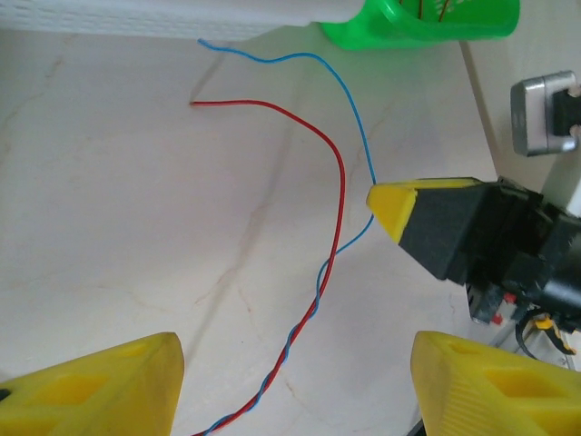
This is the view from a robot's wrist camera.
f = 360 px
To place the white basket at (229, 20) at the green basket at (386, 23), which direction across the image would it travel, left or right?
right
From the camera's viewpoint, does the green basket at (386, 23) sit closer or farther than the white basket at (229, 20)?
farther
